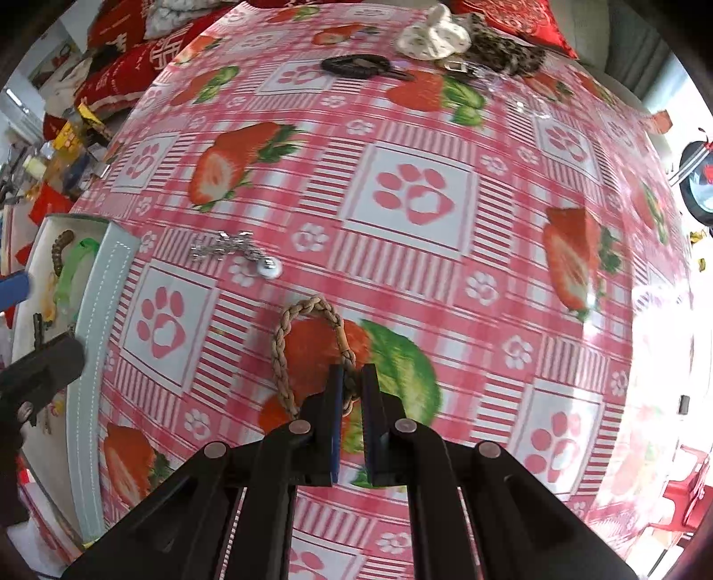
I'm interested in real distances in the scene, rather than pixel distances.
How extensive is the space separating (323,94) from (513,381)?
0.24 m

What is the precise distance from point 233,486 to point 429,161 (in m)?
0.19

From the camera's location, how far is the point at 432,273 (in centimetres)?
13.6

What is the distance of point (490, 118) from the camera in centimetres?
16.0

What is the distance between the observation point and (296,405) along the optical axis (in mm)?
126

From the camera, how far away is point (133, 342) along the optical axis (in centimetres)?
14.0

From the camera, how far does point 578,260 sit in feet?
0.43

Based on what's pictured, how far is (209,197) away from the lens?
0.521 ft

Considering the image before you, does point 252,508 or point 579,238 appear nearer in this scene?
point 252,508

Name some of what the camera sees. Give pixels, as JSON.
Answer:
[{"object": "tan braided rope bracelet", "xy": [285, 343]}, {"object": "silver chain", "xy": [232, 249]}, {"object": "white scrunchie", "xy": [432, 33]}, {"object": "tray wall", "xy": [103, 338]}, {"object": "black coiled hair tie", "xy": [356, 64]}]

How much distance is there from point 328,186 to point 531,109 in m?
0.21

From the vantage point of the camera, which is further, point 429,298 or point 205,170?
point 205,170

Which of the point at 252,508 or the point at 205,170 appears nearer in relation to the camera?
the point at 252,508

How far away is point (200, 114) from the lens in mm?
185

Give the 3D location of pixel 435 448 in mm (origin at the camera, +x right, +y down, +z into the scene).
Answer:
(23, 39, 64)

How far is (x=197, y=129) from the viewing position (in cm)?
17.9

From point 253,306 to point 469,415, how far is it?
0.12 m

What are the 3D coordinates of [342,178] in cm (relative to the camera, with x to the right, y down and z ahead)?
(-0.4, -7.6, 15.2)
